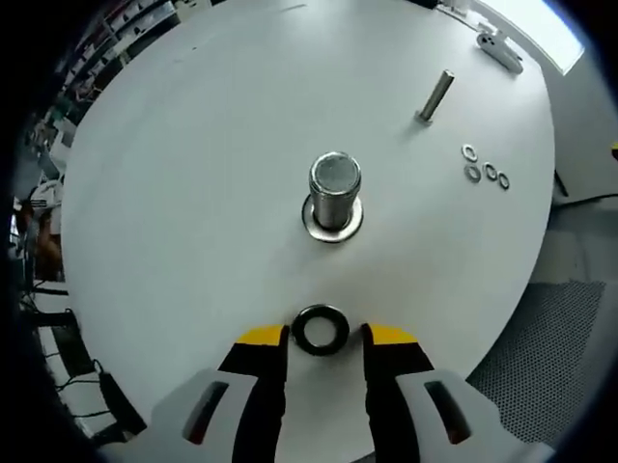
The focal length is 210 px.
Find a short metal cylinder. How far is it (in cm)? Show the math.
Location: (335, 171)
Edges: (310, 190), (357, 190)
Span in pixels = 357 - 310 = 47 px
True span ≈ 1.7 cm
Distance from the camera = focal length * true span / span in pixels = 210 * 1.7 / 47 = 7.6 cm
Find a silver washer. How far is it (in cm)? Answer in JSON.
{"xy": [468, 151], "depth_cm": 14.4}
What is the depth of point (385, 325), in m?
0.123
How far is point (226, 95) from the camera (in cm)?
16.1
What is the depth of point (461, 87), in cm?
16.3
